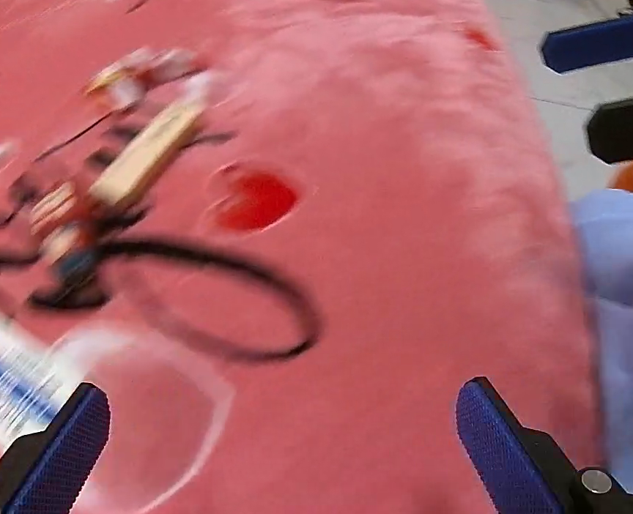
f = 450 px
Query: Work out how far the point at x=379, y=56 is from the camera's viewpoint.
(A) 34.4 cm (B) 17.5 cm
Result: A
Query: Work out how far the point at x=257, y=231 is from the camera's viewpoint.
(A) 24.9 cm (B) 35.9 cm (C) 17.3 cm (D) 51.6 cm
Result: A
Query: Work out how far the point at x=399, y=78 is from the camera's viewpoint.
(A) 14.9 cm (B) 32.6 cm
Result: B
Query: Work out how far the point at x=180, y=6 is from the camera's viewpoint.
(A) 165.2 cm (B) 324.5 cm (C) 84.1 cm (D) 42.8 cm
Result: D
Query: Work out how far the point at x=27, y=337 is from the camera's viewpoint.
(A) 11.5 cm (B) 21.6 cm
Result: B
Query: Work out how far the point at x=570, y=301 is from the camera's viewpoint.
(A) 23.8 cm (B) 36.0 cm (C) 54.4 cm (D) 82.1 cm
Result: A
